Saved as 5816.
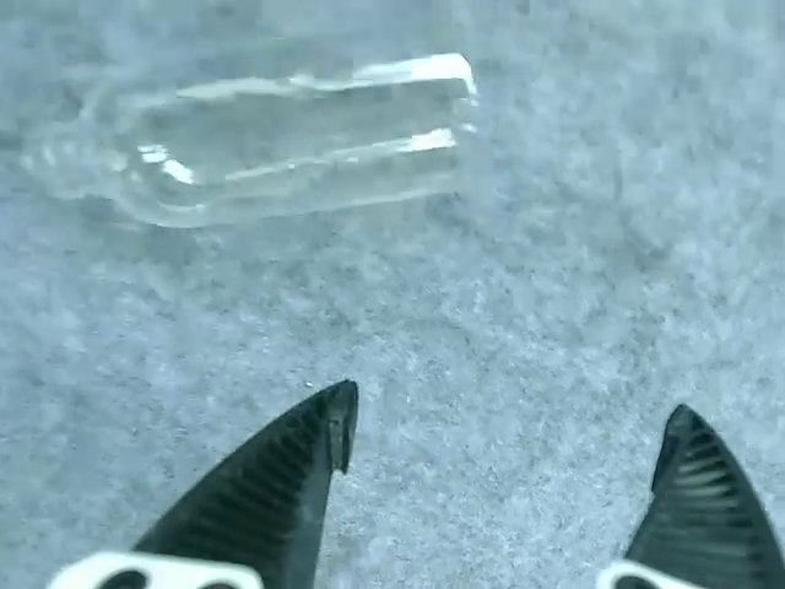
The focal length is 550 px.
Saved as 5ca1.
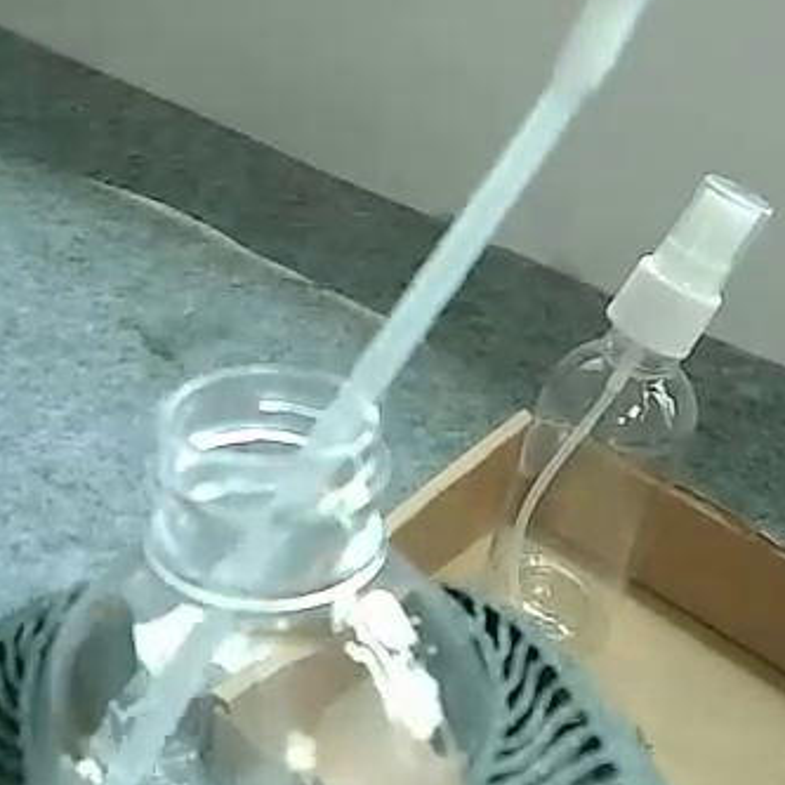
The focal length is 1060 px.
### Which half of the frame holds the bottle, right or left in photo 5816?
Left.

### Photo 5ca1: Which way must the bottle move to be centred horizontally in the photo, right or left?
Left.

